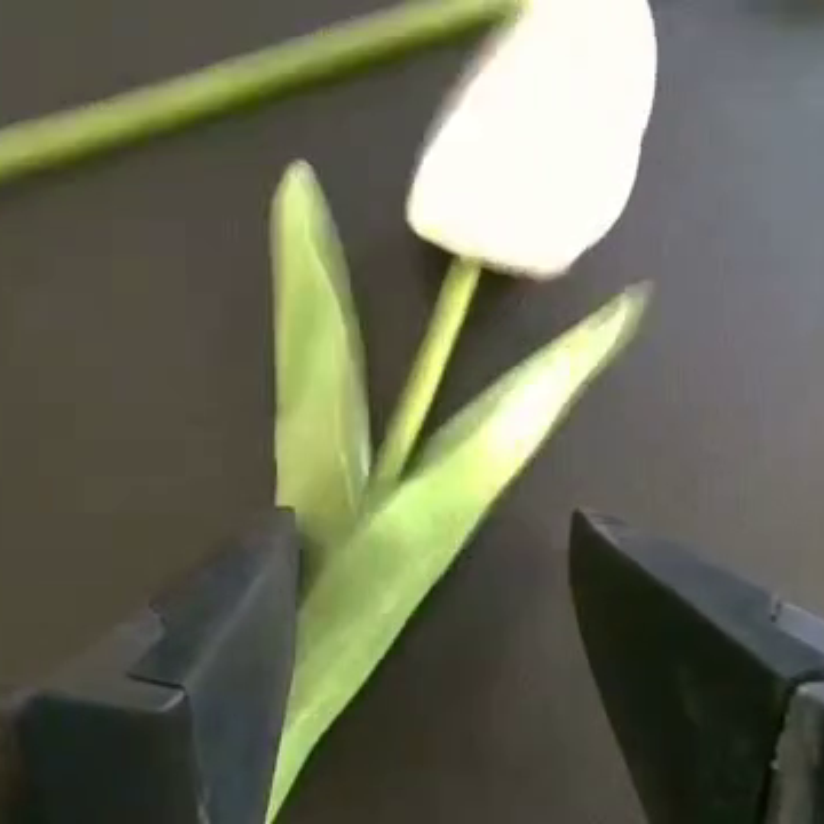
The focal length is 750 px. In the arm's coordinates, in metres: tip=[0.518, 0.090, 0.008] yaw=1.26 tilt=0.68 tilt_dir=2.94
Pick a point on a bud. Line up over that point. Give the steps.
Bud: at (541, 124)
Spot straight below the gripper: (452, 548)
Gap right in the image ≈ 0.014 m
Gap up in the image ≈ 0.060 m
Image right, in the arm's axes = (cos(yaw), sin(yaw)) = (cos(1.26), sin(1.26)) = (0.306, 0.952)
Image up, in the arm's axes = (-sin(yaw), cos(yaw)) = (-0.952, 0.306)
Move = gap right · image right + gap up · image up = 0.014 · (0.306, 0.952) + 0.060 · (-0.952, 0.306) = (-0.053, 0.032) m
New position = tip + move = (0.518, 0.090) + (-0.053, 0.032) = (0.465, 0.122) m
Distance to move = √((-0.053)² + 0.032²) = 0.062 m
Lined up to begin with (within 0.02 m)? 0.062 ≥ 0.02, so no
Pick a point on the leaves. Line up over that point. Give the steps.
Leaves: at (403, 539)
Spot straight below the gripper: (452, 548)
Gap right in the image ≈ -0.008 m
Gap up in the image ≈ 0.001 m
Image right, in the arm's axes = (cos(yaw), sin(yaw)) = (cos(1.26), sin(1.26)) = (0.306, 0.952)
Image up, in the arm's axes = (-sin(yaw), cos(yaw)) = (-0.952, 0.306)
Move = gap right · image right + gap up · image up = -0.008 · (0.306, 0.952) + 0.001 · (-0.952, 0.306) = (-0.003, -0.007) m
New position = tip + move = (0.518, 0.090) + (-0.003, -0.007) = (0.515, 0.083) m
Distance to move = √((-0.003)² + (-0.007)²) = 0.008 m
Lined up to begin with (within 0.02 m)? 0.008 < 0.02, so yes
